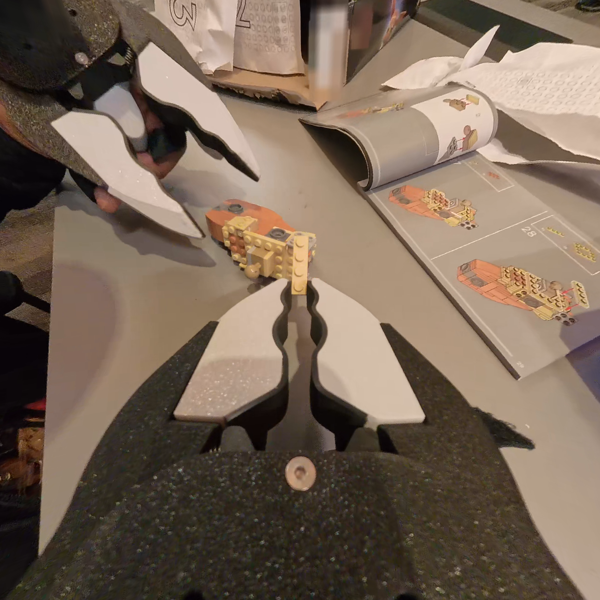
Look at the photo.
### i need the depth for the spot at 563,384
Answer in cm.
About 15.0 cm

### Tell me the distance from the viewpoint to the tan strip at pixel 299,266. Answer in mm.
About 132 mm

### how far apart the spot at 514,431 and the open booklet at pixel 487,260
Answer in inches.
About 4.6 in

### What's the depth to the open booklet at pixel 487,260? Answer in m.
About 0.191 m

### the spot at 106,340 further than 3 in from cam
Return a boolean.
True

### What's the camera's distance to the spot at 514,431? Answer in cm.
About 13.9 cm

